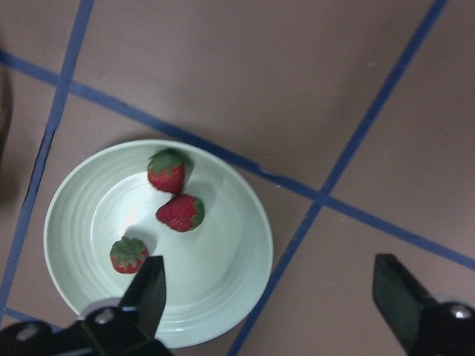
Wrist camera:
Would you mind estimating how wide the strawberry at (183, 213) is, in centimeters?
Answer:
3.3 cm
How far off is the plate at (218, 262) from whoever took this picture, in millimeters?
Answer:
323 mm
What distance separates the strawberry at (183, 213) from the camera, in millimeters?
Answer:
284 mm
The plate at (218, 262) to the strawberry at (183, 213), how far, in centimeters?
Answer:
6.8 cm
